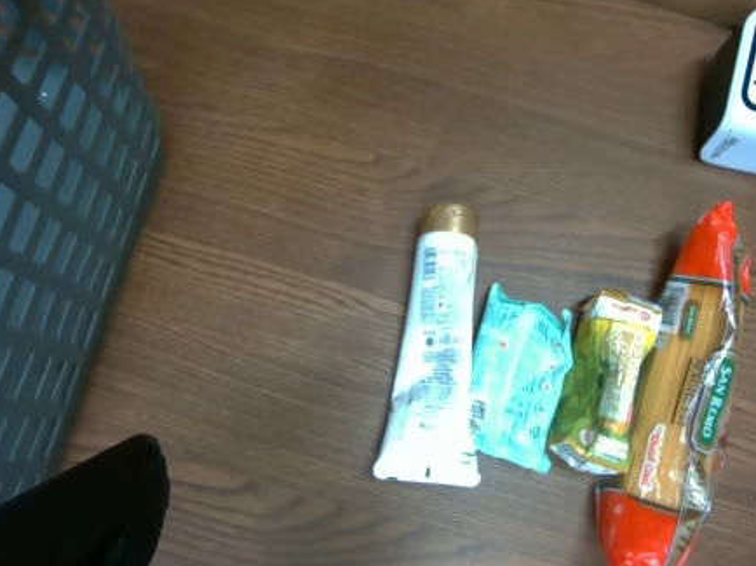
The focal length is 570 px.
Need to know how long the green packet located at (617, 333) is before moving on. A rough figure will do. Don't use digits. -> fourteen centimetres
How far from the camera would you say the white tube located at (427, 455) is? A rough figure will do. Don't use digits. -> forty-one centimetres
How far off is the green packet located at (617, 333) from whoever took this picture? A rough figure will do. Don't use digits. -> forty-three centimetres
